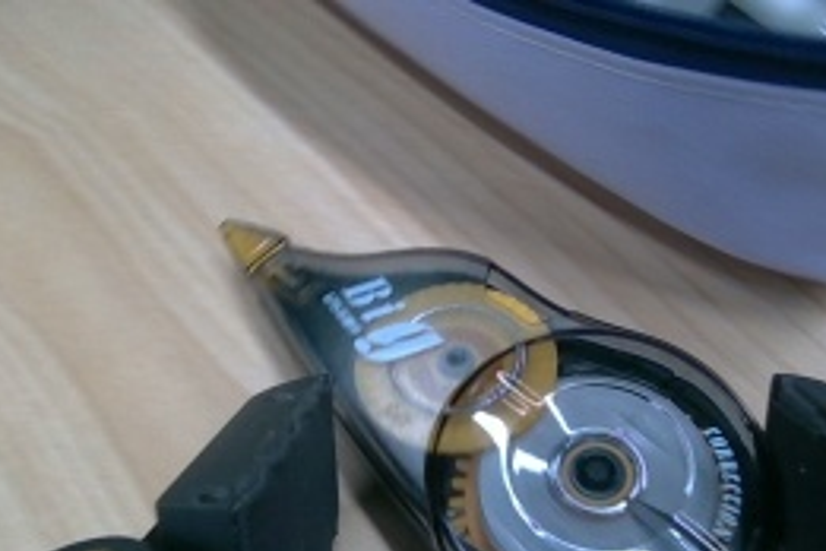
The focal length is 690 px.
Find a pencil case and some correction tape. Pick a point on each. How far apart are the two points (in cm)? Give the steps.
Pencil case: at (799, 144), depth ≈ 9.9 cm
Correction tape: at (555, 441), depth ≈ 8.5 cm
Difference across the image ≈ 5.6 cm
Depth difference = 9.9 - 8.5 = 1.4 cm
Straight-line distance = sqrt(difference across the image^2 + depth difference^2) = sqrt(5.6^2 + 1.4^2) = 5.8 cm
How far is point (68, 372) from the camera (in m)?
0.119
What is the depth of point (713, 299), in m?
0.128
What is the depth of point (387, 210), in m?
0.139
